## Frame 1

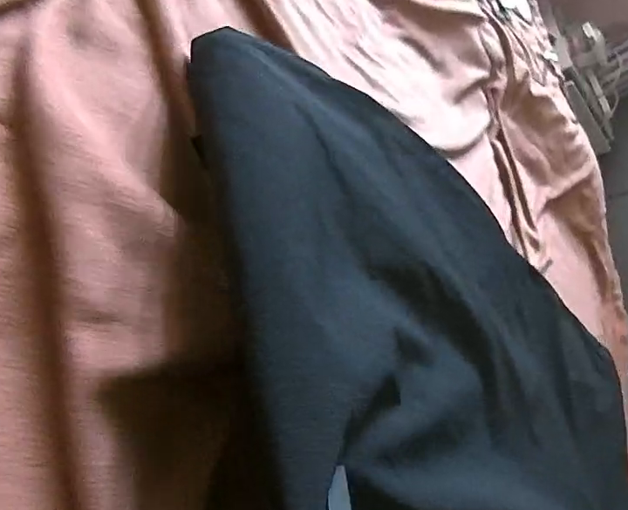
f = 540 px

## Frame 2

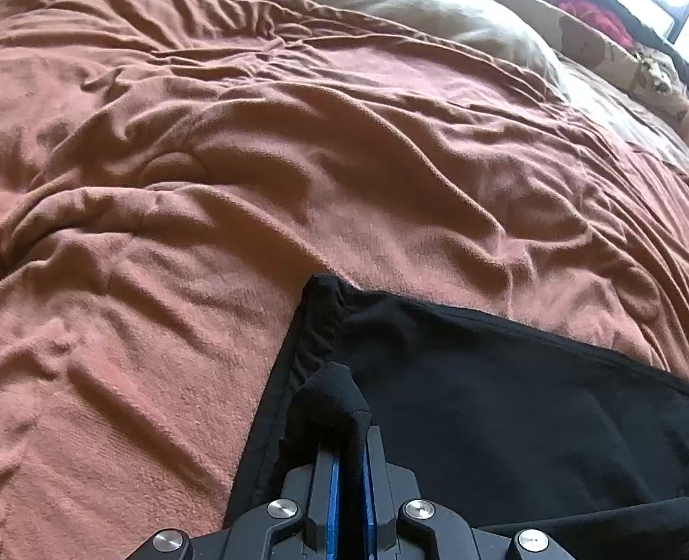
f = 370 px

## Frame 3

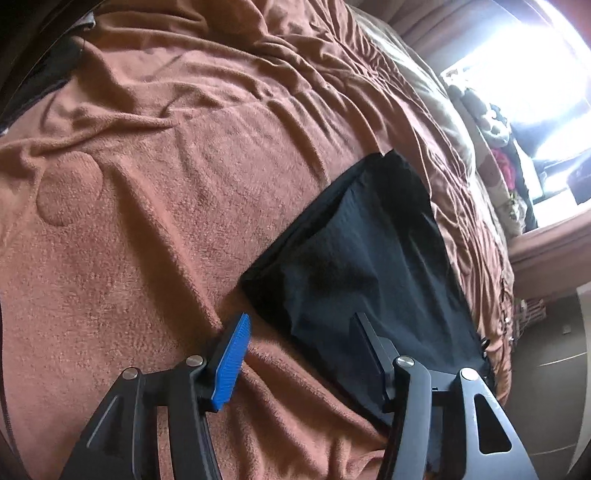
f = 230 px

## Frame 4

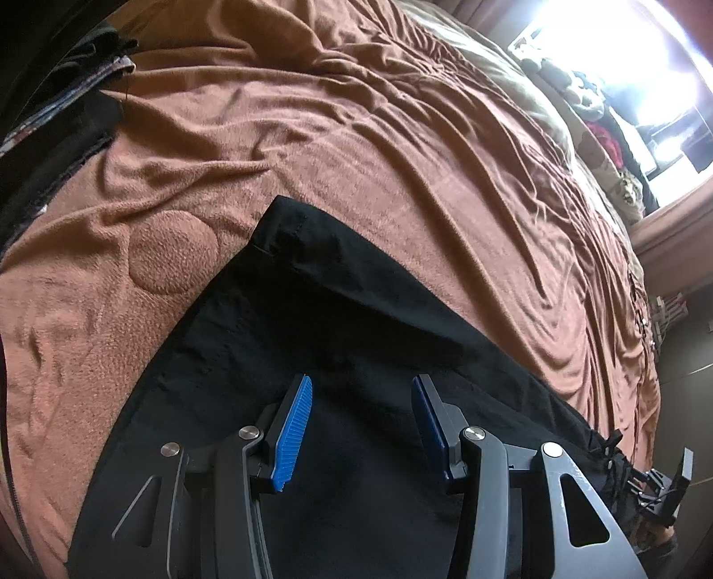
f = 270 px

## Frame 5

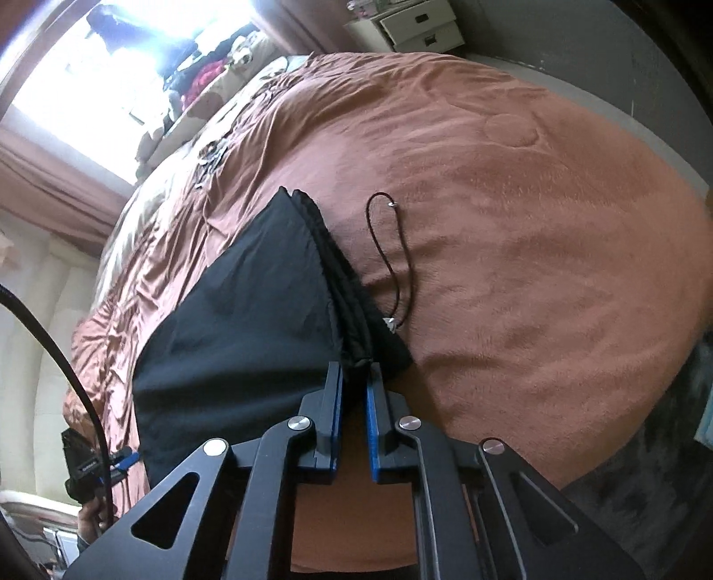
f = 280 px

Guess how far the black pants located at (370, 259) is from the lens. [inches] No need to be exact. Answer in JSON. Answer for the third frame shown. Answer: {"estimate_in": 7}
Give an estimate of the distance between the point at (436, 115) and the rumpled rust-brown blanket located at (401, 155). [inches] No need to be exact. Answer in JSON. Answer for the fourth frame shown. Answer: {"estimate_in": 5}
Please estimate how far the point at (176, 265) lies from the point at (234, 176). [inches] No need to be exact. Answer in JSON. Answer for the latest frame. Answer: {"estimate_in": 9}
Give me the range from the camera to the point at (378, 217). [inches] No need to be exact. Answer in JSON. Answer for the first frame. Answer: {"estimate_in": 8}
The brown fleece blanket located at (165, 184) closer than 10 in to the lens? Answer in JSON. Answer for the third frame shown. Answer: {"estimate": true}
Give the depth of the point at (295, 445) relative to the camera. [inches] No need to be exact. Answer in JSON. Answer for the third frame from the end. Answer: {"estimate_in": 4}
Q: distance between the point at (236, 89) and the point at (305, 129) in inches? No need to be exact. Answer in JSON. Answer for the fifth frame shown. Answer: {"estimate_in": 47}
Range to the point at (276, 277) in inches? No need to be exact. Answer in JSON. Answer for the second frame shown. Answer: {"estimate_in": 8}
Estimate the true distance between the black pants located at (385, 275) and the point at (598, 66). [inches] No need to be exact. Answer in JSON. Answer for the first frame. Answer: {"estimate_in": 64}
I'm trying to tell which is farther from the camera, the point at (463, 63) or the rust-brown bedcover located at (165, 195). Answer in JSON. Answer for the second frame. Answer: {"estimate": "point at (463, 63)"}
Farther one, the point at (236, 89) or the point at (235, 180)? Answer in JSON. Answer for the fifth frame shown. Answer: {"estimate": "point at (236, 89)"}
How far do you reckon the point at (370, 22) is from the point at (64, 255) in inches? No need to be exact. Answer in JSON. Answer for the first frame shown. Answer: {"estimate_in": 13}
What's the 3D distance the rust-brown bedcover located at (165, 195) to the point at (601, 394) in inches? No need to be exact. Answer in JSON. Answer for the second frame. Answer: {"estimate_in": 12}
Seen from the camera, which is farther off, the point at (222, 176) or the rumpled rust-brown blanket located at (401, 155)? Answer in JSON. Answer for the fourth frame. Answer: {"estimate": "rumpled rust-brown blanket located at (401, 155)"}
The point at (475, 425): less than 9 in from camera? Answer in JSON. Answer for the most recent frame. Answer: {"estimate": true}
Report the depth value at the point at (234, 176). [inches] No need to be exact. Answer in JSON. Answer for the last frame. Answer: {"estimate_in": 19}
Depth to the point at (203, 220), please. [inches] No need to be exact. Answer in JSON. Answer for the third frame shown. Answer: {"estimate_in": 5}
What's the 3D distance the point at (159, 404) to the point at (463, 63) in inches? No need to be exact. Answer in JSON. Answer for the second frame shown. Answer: {"estimate_in": 21}
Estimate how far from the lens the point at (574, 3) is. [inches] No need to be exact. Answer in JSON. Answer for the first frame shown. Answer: {"estimate_in": 57}
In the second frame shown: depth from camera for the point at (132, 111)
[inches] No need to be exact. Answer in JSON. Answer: {"estimate_in": 9}
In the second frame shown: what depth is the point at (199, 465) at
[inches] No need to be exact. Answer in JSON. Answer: {"estimate_in": 5}
